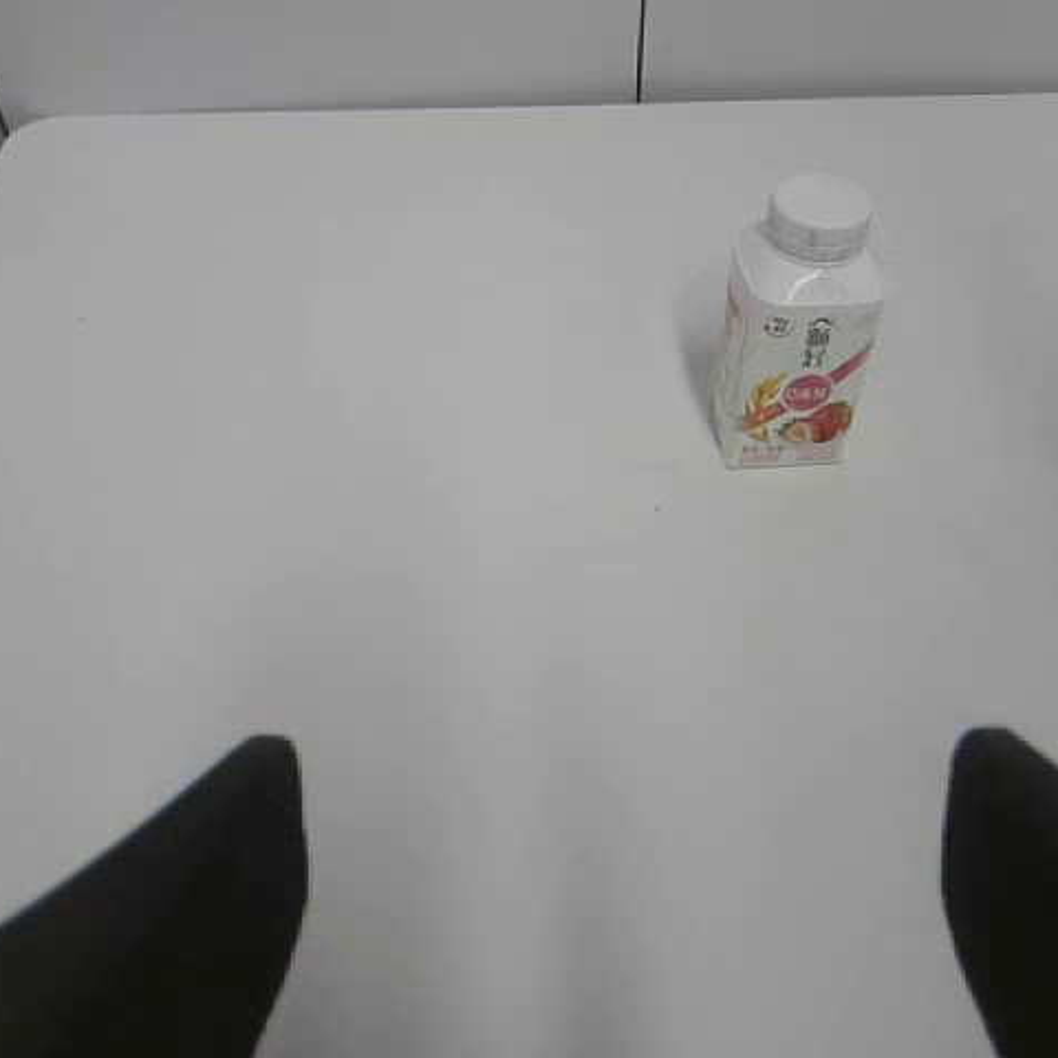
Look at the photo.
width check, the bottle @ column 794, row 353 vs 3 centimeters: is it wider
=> yep
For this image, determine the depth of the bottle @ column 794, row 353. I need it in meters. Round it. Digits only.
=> 0.43
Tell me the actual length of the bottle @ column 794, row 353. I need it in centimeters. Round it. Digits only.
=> 12
